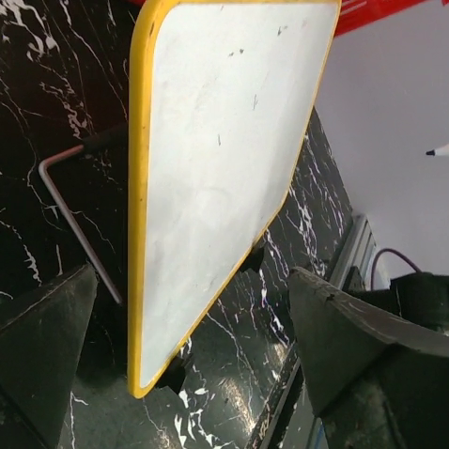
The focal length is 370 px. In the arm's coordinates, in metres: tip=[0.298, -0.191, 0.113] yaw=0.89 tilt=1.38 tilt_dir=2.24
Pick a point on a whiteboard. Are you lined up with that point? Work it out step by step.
Whiteboard: at (225, 74)
Where the gripper would land, going straight down: (149, 285)
Error right in the image: about -0.009 m (as if seen from straight overhead; perspective puts the point's pixel right of the landing spot)
Error up in the image: about 0.083 m
Image right, in the arm's axes = (cos(yaw), sin(yaw)) = (cos(0.89), sin(0.89)) = (0.629, 0.777)
Image up, in the arm's axes = (-sin(yaw), cos(yaw)) = (-0.777, 0.629)
Move = error right * image right + error up * image up = -0.009 * (0.629, 0.777) + 0.083 * (-0.777, 0.629) = (-0.070, 0.045) m
New position = tip + move = (0.298, -0.191) + (-0.070, 0.045) = (0.228, -0.146) m
Distance to move = sqrt((-0.070)^2 + 0.045^2) = 0.083 m
Lined up (within 0.02 m)? 0.083 >= 0.02, so no
